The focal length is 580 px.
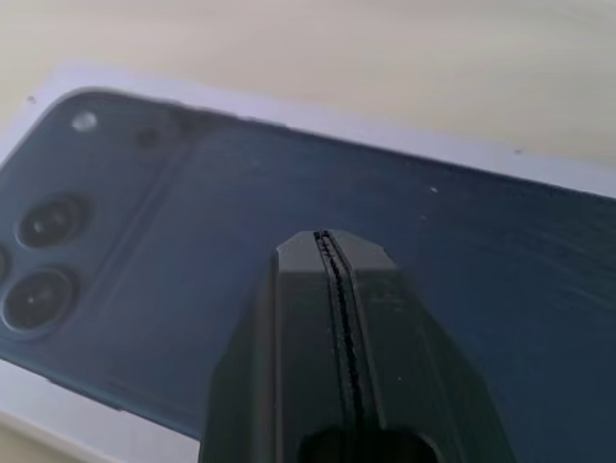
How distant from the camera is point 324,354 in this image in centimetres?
6.5

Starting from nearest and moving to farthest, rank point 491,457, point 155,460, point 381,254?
point 491,457
point 381,254
point 155,460

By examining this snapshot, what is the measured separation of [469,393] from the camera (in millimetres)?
66

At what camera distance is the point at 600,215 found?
135 mm

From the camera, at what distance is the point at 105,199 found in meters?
0.14

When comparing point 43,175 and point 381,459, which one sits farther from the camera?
point 43,175

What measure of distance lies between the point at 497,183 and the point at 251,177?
0.06m

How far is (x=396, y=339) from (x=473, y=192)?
79 millimetres

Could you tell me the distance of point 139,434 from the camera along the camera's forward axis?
0.374 ft

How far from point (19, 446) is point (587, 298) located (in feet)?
0.41

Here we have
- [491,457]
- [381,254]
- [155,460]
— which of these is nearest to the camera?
[491,457]

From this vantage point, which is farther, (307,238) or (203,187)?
(203,187)

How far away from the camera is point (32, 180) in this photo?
0.492 ft

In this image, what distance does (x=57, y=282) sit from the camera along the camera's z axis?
0.439ft

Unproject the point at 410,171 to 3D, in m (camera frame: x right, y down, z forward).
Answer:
(0.025, -0.015, 0.145)

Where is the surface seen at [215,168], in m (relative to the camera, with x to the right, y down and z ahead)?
(-0.025, -0.017, 0.150)

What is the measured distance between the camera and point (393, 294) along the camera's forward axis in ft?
0.24

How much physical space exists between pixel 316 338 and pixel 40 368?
7.7cm

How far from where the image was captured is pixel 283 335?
67mm

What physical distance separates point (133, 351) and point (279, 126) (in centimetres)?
7.8

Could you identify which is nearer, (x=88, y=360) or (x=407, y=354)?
(x=407, y=354)

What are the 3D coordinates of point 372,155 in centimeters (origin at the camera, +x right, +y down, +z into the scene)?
(1.7, -2.0, 15.2)
